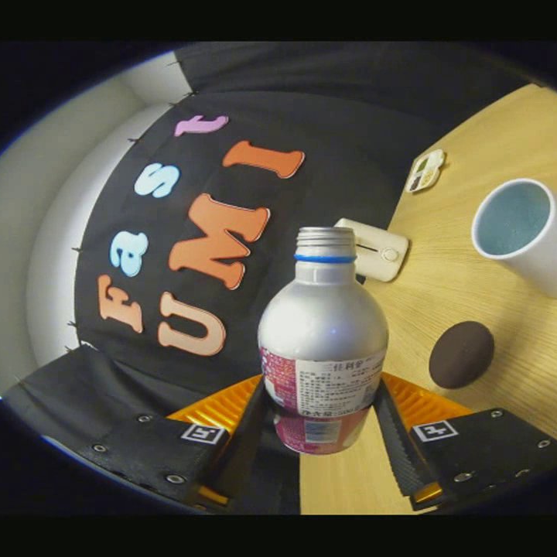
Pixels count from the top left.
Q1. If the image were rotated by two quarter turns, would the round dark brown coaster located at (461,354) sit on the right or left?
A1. Left.

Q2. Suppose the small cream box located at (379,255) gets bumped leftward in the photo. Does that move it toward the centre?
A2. Yes.

